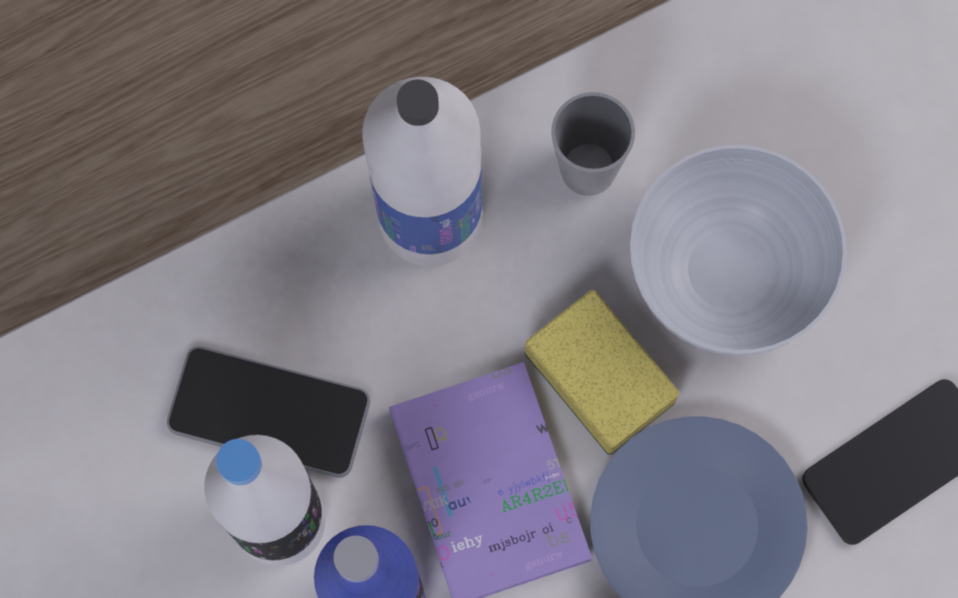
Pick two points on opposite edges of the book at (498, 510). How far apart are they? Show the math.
Real span ≈ 17.2 cm
Opposite edges: (457, 384), (523, 583)
Span in pixels = √((523 - 457)² + (583 - 384)²) = 210 px
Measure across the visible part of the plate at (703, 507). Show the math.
Real span ≈ 17.3 cm
Opposite edges: (591, 507), (805, 507)
Span in pixels = 805 - 591 = 214 px
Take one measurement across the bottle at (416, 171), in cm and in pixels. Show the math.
Real span ≈ 8.6 cm
Opposite edges: (369, 173), (480, 169)
Span in pixels = √((480 - 369)² + (173 - 169)²) = 111 px
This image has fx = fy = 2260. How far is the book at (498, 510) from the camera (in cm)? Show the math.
Depth = focal length × real span / span in pixels = 2260 × 17.2 / 210 = 185.1 cm
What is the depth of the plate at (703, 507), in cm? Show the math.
Depth = focal length × real span / span in pixels = 2260 × 17.3 / 214 = 182.7 cm
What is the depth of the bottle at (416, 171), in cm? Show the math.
Depth = focal length × real span / span in pixels = 2260 × 8.6 / 111 = 175.1 cm
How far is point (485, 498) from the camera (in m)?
1.84
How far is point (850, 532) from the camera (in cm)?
183.9
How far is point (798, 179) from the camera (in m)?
1.86
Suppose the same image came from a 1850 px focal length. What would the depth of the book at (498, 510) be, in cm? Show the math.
Depth = focal length × real span / span in pixels = 1850 × 17.2 / 210 = 151.5 cm
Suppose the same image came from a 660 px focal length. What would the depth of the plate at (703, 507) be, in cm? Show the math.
Depth = focal length × real span / span in pixels = 660 × 17.3 / 214 = 53.4 cm
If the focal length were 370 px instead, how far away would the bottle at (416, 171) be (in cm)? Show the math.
Depth = focal length × real span / span in pixels = 370 × 8.6 / 111 = 28.7 cm
